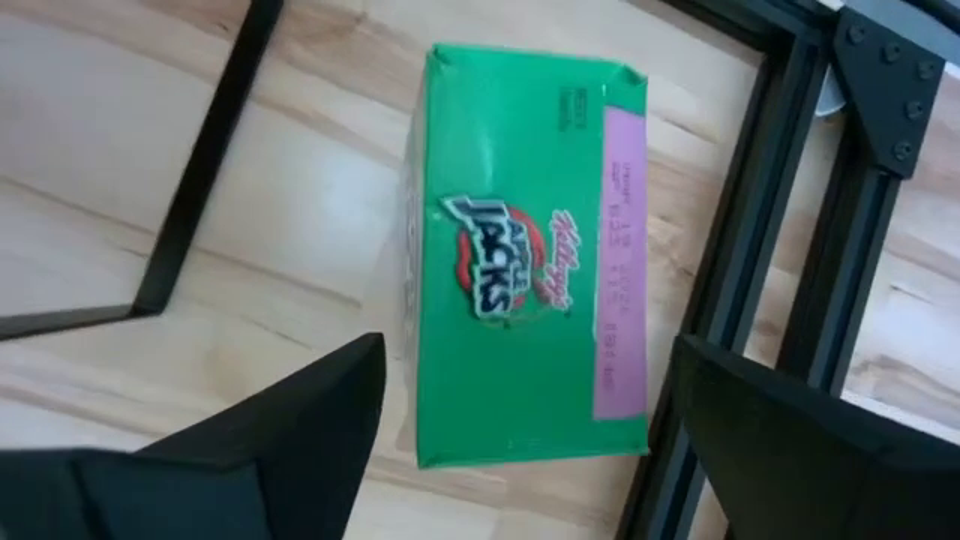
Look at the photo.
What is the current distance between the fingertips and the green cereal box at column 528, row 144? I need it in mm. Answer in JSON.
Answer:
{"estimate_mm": 50}
